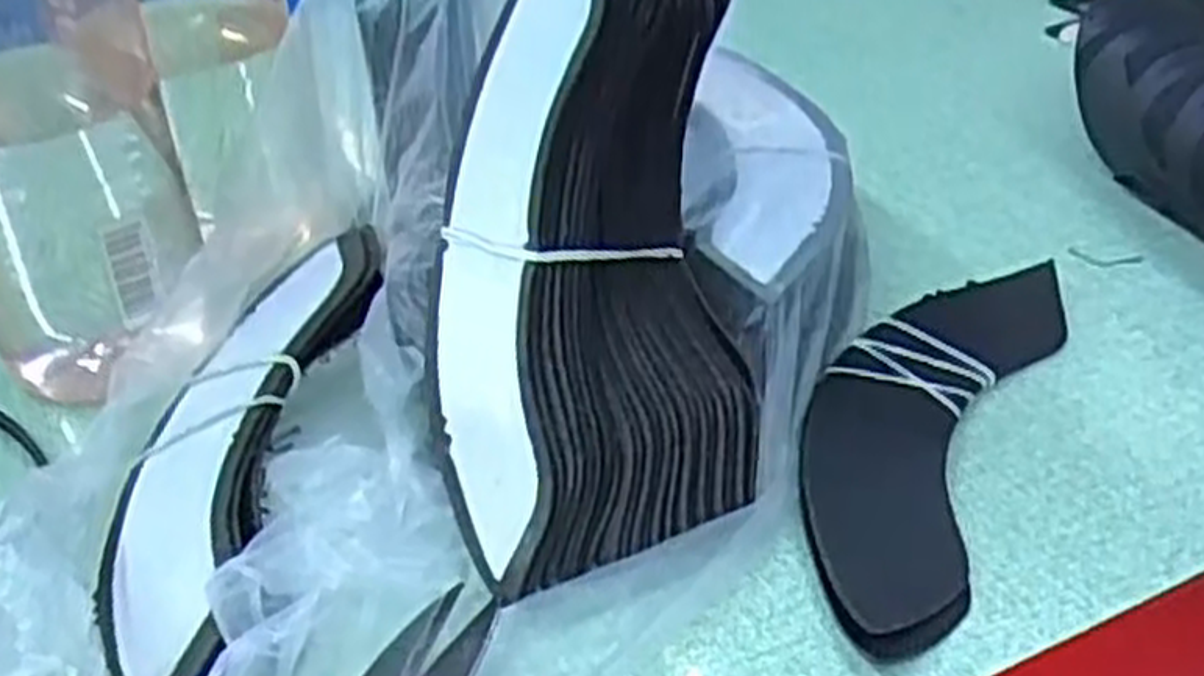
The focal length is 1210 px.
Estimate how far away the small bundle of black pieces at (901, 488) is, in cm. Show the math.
Edges: (1021, 269), (877, 663)
Actual size ≈ 12.1 cm
Size in pixels = √((1021 − 877)² + (663 − 269)²) = 419 px
Distance from the camera = focal length × actual size ÷ size in pixels = 1210 × 12.1 ÷ 419 = 34.9 cm
